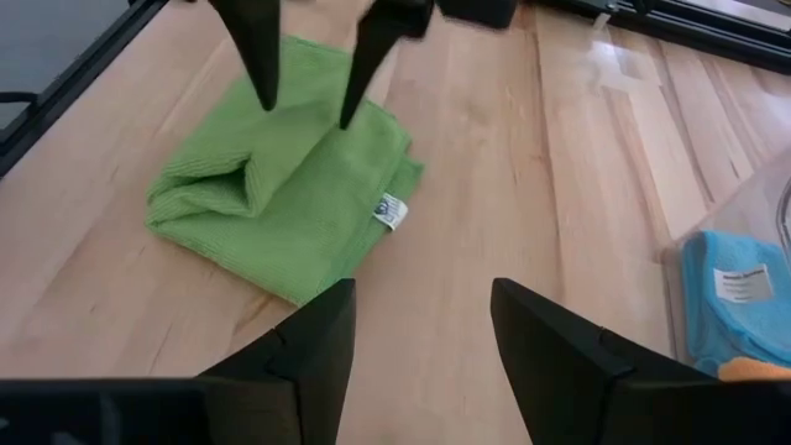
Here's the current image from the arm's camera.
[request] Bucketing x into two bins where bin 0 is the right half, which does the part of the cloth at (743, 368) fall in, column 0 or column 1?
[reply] Column 0.
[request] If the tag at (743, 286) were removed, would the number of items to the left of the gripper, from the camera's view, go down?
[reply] No.
